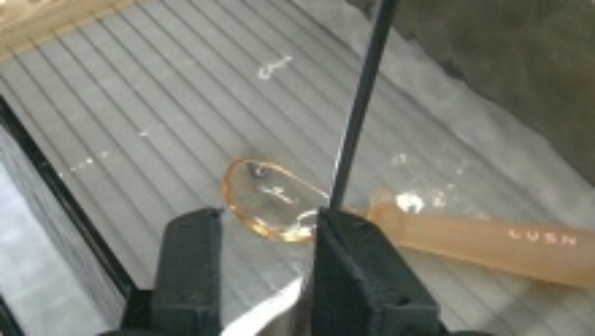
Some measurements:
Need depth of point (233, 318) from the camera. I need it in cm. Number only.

18.4

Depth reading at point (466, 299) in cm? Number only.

19.8

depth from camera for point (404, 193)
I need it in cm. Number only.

22.1

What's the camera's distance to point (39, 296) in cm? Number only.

17.9

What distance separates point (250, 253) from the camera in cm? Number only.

19.9

